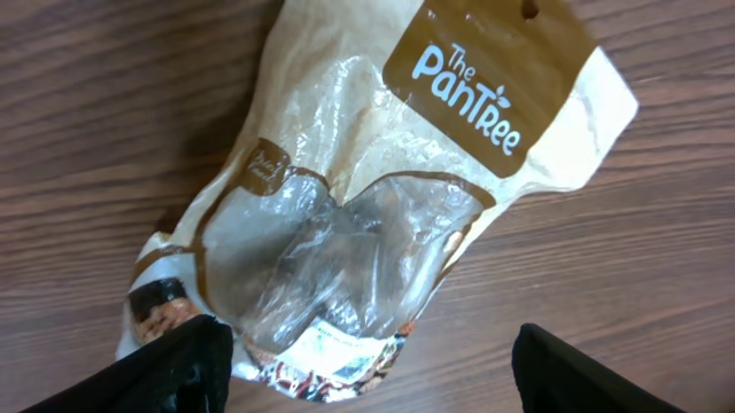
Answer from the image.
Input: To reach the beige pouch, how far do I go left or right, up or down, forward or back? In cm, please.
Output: right: 2.7 centimeters, up: 4.5 centimeters, forward: 6.5 centimeters
